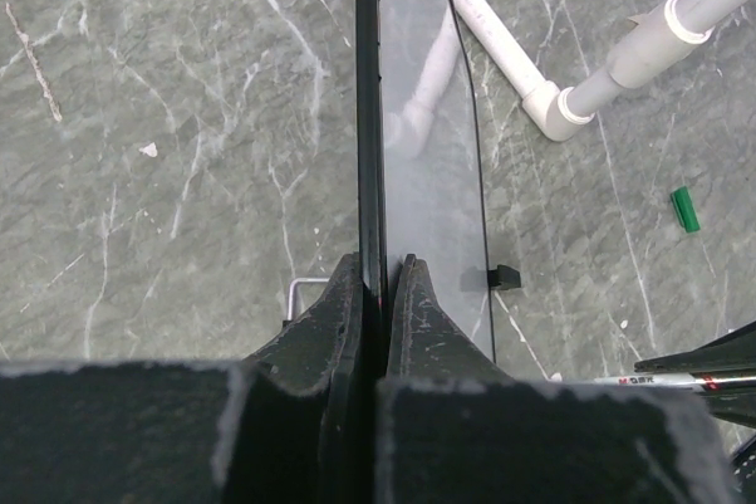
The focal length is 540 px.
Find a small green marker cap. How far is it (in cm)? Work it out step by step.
Location: (682, 201)
Endpoints: (678, 190), (691, 231)
Apparent span = √((691 − 678)² + (231 − 190)²) = 43 px
Actual span ≈ 3.8 cm
Depth = focal length × actual span ÷ apparent span = 540 × 3.8 ÷ 43 = 47.7 cm
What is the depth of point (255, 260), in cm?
39.7
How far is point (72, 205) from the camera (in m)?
0.379
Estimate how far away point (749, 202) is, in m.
0.514
